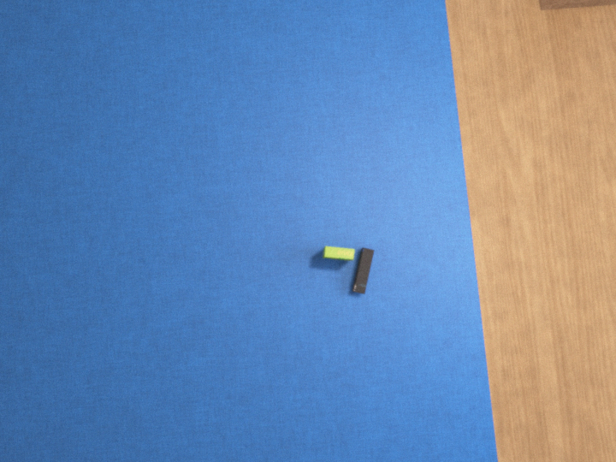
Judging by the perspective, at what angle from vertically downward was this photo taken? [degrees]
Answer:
5 degrees.
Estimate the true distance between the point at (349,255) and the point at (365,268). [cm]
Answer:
5 cm.
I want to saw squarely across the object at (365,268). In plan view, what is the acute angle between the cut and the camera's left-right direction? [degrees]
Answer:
11 degrees.
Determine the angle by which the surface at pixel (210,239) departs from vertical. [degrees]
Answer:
90 degrees.
